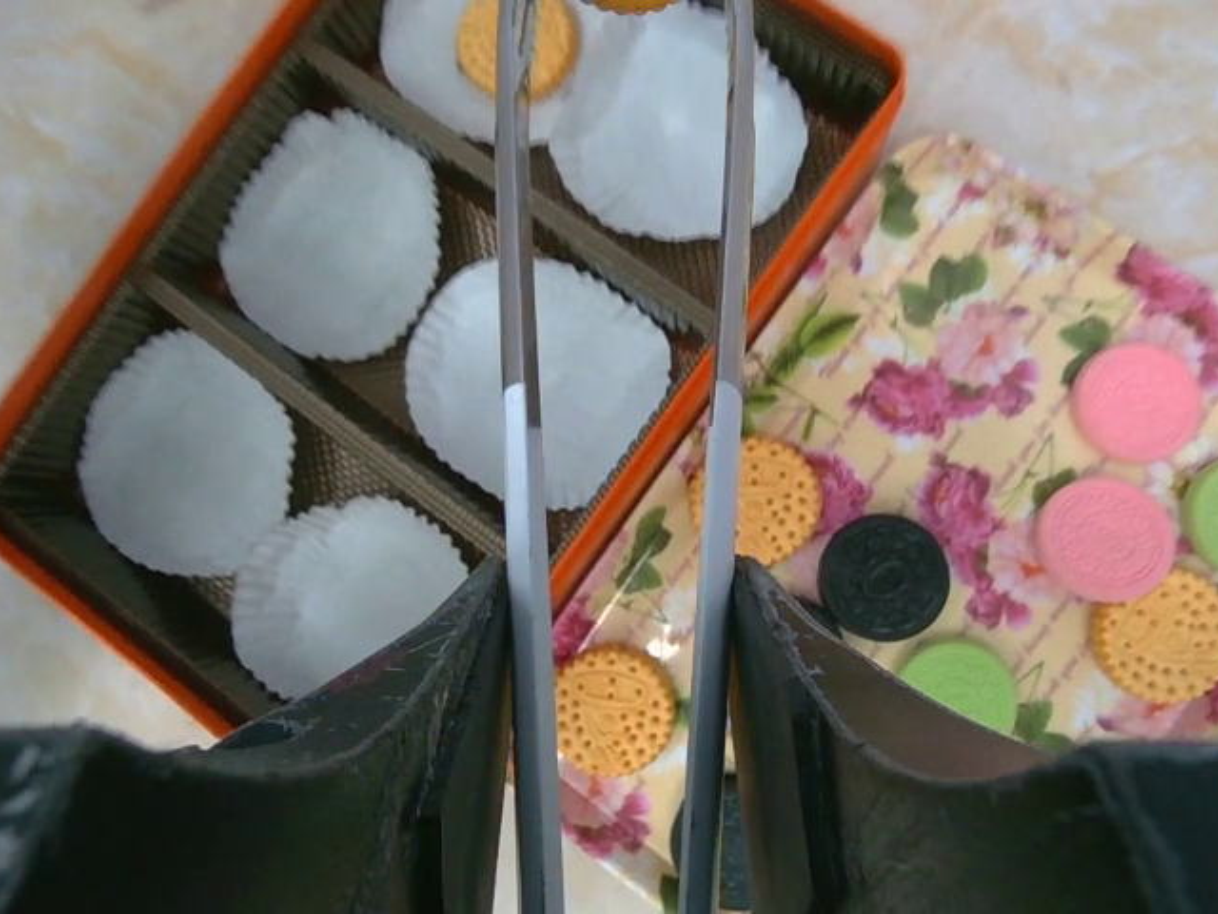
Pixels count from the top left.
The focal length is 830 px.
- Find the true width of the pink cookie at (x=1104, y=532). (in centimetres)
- 4.6 centimetres
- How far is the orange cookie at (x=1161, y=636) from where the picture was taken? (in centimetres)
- 28.6 centimetres
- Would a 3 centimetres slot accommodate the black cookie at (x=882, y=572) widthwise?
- no
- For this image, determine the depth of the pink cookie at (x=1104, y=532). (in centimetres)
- 28.8 centimetres
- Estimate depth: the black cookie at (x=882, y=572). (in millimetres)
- 294 millimetres
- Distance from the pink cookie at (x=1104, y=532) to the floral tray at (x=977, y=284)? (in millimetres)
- 102 millimetres
